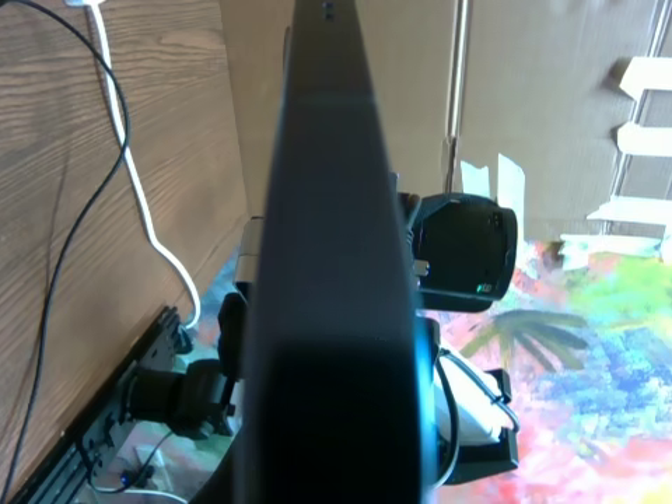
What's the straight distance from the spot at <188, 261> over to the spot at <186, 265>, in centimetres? 0.9 centimetres
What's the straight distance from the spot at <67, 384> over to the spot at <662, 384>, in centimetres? 124.0 centimetres
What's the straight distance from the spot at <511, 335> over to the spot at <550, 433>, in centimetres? 33.8 centimetres
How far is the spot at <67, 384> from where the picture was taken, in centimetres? 47.6 centimetres
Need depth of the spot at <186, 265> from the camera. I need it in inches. 29.2 inches
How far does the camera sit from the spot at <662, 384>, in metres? 1.113 metres
